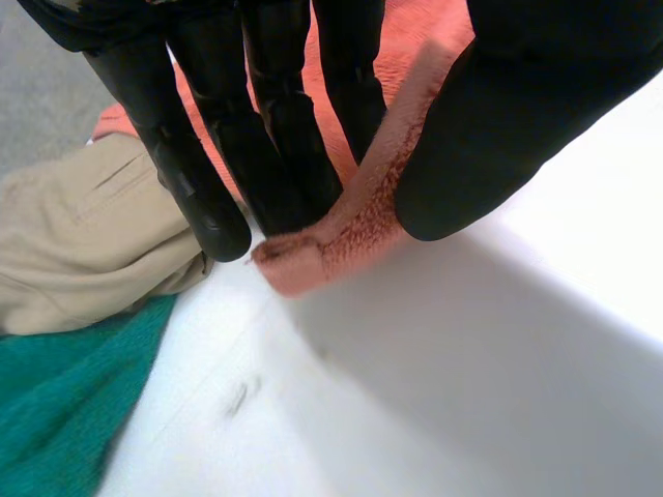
How much distance separates the camera from point (215, 347)? Tell me briefly. The estimated depth of point (215, 347) from the camera is 0.230 metres.
which is nearer, point (391, 460) or point (345, 340)
Tell me briefly. Between point (345, 340) and point (391, 460), the nearer to the camera turns out to be point (391, 460).
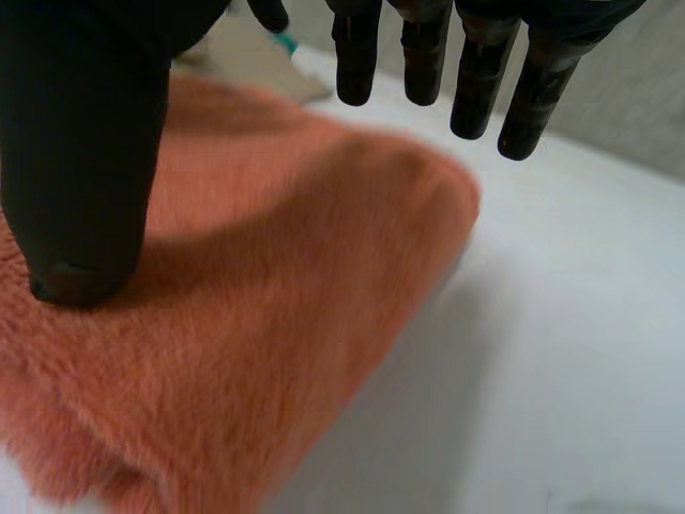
How much distance separates the camera from point (524, 105)? Tell me briefly. The estimated depth of point (524, 105) from the camera is 0.121 metres.
which is nearer, point (637, 169) or point (536, 174)
Tell me briefly. Between point (536, 174) and point (637, 169), the nearer to the camera turns out to be point (536, 174).
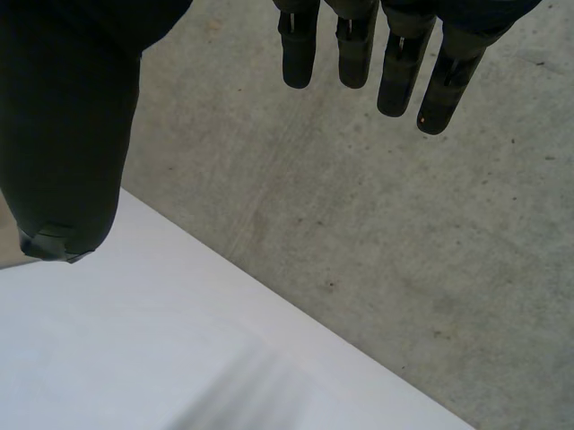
How much distance separates the camera from point (365, 220)? Tell me briefly. The estimated depth of point (365, 220) from the camera is 0.643 metres.
which is nearer, point (410, 215) or point (103, 282)
Tell me briefly. Between point (103, 282) and point (410, 215), the nearer to the camera turns out to be point (103, 282).
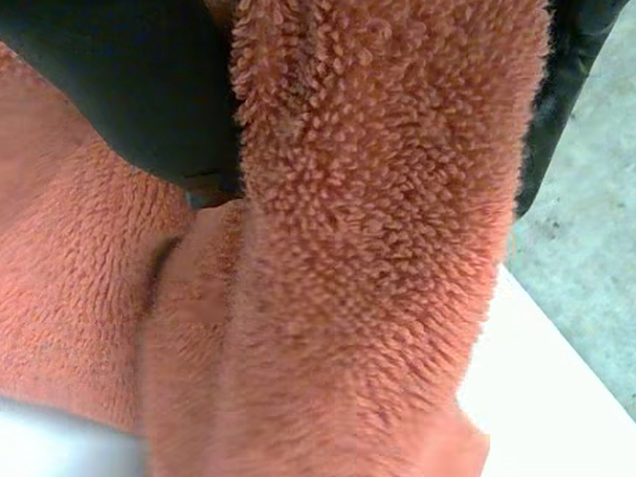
How much distance separates the camera from point (508, 295)? Tell me briefly. The estimated depth of point (508, 295) from the camera is 0.593 metres.
which is nearer, point (615, 390) or point (578, 440)
Tell me briefly. Between point (578, 440) and point (615, 390), the nearer to the camera turns out to be point (578, 440).
